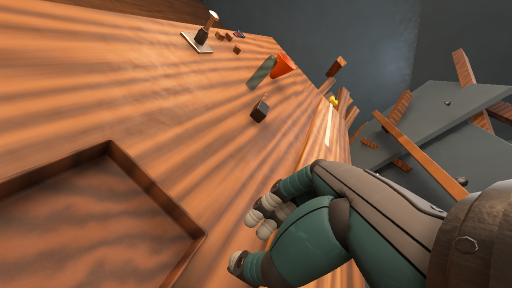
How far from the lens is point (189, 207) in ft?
1.088

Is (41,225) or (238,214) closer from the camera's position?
(41,225)

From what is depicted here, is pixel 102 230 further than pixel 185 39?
No

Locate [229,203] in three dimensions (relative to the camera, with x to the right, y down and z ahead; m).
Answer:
(-0.054, 0.121, 0.391)

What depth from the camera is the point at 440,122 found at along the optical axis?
1423mm

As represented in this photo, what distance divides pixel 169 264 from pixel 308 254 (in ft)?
0.879

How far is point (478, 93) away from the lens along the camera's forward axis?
1371mm

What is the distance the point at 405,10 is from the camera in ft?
7.856

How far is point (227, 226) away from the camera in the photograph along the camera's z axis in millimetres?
359

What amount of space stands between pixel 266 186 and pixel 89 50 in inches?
18.65

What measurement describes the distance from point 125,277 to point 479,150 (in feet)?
5.711

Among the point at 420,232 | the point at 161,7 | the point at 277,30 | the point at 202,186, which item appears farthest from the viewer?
the point at 277,30

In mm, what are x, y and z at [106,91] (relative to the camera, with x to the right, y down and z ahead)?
(-273, -96, 351)

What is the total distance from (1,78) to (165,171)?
24.3 cm

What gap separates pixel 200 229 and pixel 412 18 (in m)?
3.392

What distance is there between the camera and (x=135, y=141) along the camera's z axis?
33.4 cm

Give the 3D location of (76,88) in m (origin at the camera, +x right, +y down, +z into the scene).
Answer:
(-0.297, -0.092, 0.318)

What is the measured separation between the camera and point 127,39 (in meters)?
0.463

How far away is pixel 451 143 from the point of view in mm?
1327

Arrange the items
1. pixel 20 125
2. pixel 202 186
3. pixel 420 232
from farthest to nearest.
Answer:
pixel 202 186, pixel 20 125, pixel 420 232

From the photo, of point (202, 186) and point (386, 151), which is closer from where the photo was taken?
point (202, 186)

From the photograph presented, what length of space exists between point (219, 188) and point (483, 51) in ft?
11.786

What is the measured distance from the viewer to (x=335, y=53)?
284.8 cm
